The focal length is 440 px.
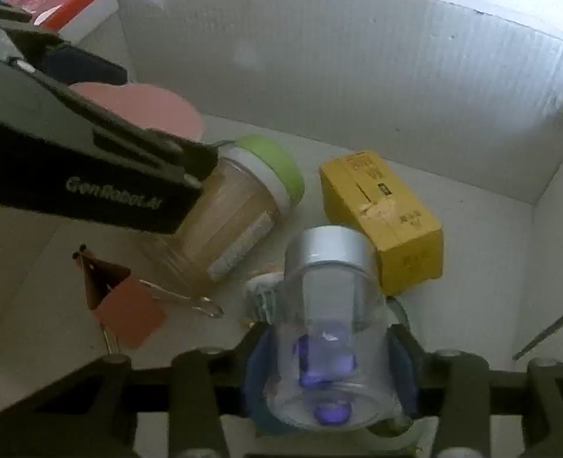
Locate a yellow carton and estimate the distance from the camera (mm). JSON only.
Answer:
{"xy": [383, 216], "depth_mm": 188}

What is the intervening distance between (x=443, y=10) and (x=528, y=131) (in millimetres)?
78

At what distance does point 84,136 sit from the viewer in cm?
10.7

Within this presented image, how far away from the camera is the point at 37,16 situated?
377 millimetres

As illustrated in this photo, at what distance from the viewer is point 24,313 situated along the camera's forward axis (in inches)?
8.73

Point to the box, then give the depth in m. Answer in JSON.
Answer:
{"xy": [341, 62], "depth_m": 0.220}

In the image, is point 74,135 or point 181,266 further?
point 181,266

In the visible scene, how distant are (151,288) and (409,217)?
0.120 metres

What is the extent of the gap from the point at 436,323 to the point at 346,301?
9.9cm

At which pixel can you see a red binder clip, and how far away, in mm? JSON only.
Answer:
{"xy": [121, 300], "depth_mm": 177}

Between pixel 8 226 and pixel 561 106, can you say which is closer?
pixel 561 106

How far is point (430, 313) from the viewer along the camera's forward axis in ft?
0.687

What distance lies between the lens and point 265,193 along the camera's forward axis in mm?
208

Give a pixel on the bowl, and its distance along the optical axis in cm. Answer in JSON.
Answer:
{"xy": [145, 109], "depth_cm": 20.9}

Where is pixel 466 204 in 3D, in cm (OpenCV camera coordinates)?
(10.7, -1.4, 24.1)

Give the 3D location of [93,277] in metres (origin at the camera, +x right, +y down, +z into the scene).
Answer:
(-0.081, 0.020, 0.178)

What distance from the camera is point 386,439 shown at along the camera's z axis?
0.542 ft

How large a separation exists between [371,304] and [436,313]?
0.096 meters

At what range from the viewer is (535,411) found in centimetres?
6.9

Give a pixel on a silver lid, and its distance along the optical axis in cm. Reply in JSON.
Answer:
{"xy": [332, 248], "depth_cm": 14.4}

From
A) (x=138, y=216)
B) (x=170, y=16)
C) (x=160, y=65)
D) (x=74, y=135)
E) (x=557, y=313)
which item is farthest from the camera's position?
(x=160, y=65)

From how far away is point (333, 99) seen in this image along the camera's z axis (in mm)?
242

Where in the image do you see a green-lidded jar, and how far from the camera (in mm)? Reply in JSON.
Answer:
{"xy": [246, 204], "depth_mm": 206}
